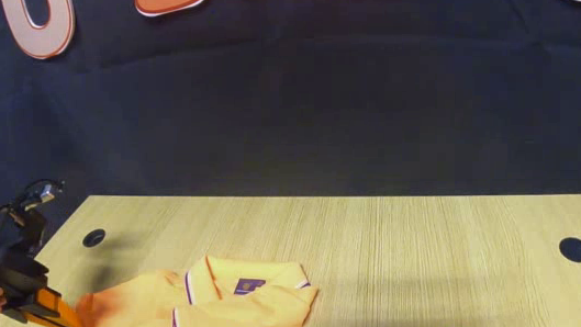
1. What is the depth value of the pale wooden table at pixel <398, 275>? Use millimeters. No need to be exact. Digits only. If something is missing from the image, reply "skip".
434
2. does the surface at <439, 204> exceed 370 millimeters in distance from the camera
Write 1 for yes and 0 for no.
1
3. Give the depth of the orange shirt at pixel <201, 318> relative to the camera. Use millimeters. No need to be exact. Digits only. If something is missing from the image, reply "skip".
416
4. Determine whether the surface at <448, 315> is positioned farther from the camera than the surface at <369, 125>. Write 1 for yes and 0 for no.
0
